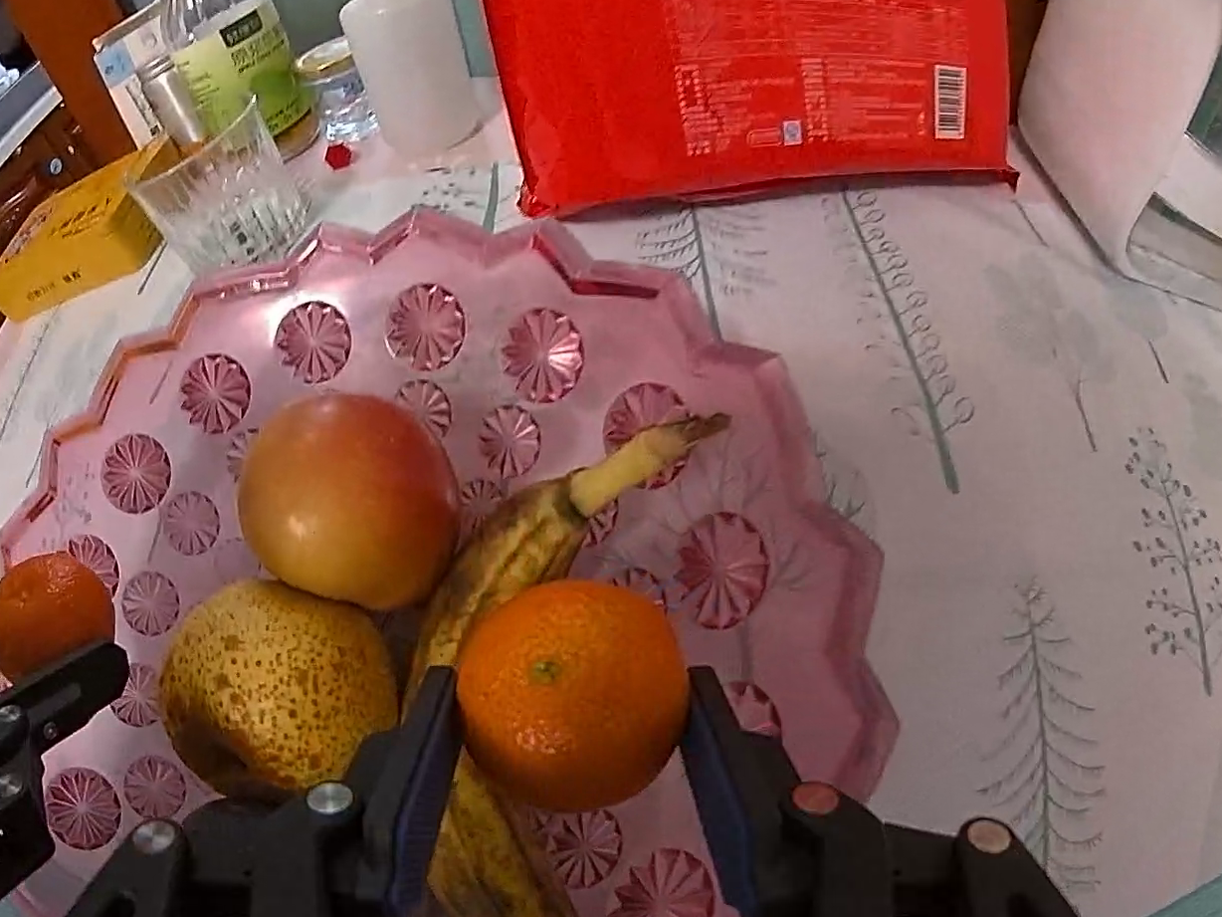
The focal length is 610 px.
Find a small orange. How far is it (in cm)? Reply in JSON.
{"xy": [568, 680], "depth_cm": 9.7}
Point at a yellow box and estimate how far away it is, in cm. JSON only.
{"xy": [88, 235], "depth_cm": 27.3}
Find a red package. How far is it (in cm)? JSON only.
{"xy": [685, 37], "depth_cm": 18.4}
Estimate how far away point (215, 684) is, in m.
0.127
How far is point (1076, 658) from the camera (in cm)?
16.4
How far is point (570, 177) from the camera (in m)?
0.236
